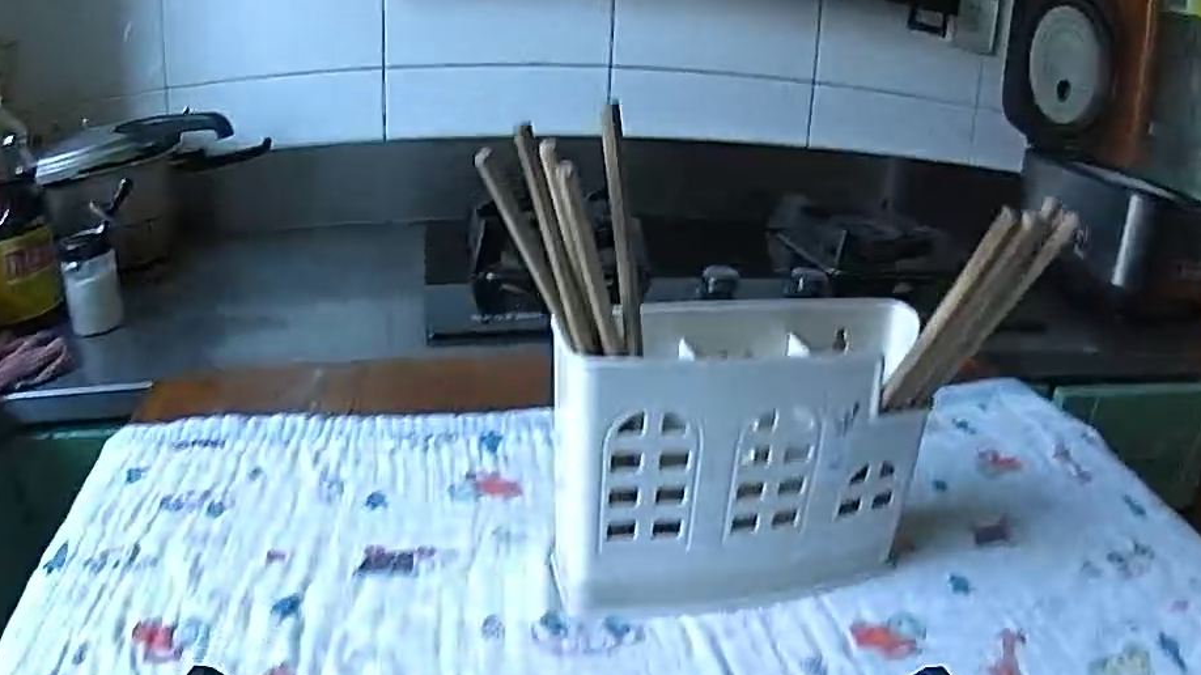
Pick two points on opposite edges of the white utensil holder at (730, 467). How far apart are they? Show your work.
Actual size: about 15.7 cm
Edges: (734, 302), (744, 603)
Apparent size = sqrt((744 - 734)^2 + (603 - 302)^2) = 301 px
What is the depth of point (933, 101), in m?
1.18
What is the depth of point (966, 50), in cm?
113.8
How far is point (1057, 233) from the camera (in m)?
0.29
